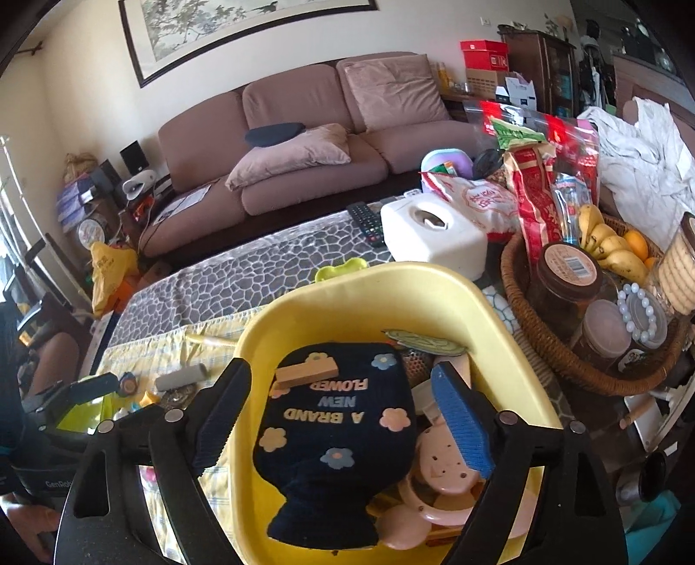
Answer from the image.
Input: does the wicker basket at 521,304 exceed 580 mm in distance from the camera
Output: Nope.
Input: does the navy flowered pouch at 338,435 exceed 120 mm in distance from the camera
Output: Yep.
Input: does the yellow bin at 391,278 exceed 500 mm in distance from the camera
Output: Nope.
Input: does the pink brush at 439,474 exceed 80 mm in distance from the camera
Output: Yep.
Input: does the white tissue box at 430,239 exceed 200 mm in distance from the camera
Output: Yep.
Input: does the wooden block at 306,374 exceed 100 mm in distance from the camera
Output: Yep.
